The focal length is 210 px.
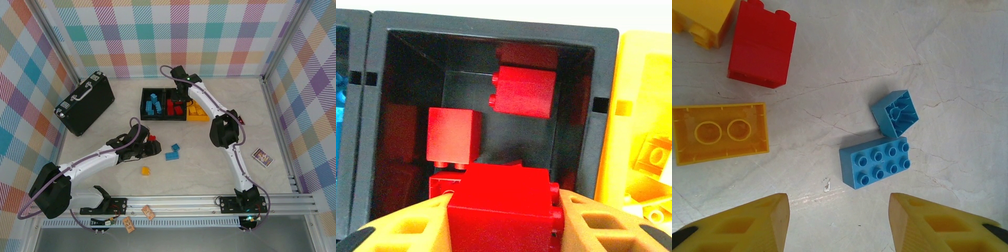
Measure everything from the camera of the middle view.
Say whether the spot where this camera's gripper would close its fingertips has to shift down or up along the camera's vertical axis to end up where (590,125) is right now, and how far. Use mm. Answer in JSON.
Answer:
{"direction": "up", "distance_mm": 35}

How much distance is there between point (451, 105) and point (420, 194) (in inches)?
2.96

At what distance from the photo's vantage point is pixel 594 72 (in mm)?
95

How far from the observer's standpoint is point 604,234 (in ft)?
0.19

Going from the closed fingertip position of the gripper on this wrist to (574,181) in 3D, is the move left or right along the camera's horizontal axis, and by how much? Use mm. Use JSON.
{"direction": "right", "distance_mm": 33}

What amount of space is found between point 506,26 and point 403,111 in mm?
78

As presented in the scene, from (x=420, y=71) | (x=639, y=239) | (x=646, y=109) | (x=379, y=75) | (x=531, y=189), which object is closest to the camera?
(x=639, y=239)

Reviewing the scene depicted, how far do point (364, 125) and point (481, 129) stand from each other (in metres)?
0.09

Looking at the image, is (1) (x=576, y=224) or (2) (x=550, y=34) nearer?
(1) (x=576, y=224)

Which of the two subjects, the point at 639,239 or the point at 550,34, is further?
the point at 550,34

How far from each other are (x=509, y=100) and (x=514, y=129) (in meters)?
0.04

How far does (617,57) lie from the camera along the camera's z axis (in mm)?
96

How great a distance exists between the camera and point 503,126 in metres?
0.17

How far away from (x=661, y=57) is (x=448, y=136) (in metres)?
0.13

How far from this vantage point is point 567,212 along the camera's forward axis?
70 millimetres

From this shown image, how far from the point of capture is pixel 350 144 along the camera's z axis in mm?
107

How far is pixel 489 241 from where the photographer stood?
0.07m

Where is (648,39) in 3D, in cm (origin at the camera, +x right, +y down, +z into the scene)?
(6.6, -3.9, 9.1)

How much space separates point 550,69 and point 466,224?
0.11 metres

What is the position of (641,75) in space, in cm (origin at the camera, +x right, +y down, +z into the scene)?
(6.3, -2.3, 9.2)

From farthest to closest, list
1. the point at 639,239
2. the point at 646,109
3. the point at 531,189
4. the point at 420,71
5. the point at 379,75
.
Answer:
the point at 646,109 > the point at 420,71 > the point at 379,75 > the point at 531,189 > the point at 639,239

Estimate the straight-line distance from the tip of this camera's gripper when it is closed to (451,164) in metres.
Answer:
0.09

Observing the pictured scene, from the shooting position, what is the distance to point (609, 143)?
92mm

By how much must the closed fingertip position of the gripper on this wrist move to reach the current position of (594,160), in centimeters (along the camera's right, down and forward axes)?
(4.1, -2.0, 0.2)

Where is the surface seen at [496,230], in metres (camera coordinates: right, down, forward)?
(-0.002, 0.035, 0.070)

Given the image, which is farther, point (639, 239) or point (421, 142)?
point (421, 142)

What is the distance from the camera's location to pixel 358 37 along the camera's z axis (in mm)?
105
